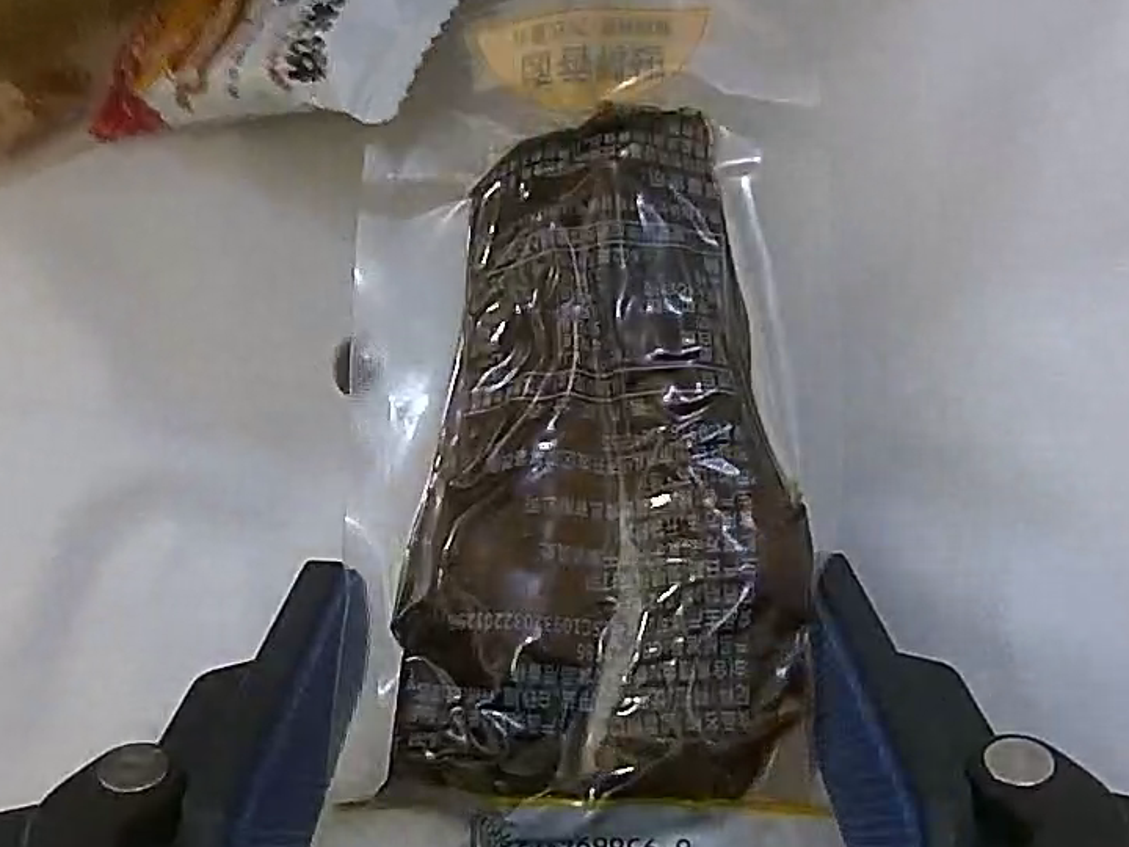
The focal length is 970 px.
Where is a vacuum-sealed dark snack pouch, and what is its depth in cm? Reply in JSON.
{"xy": [599, 485], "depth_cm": 11.2}
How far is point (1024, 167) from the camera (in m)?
0.14
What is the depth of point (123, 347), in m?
0.20
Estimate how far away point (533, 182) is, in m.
0.13
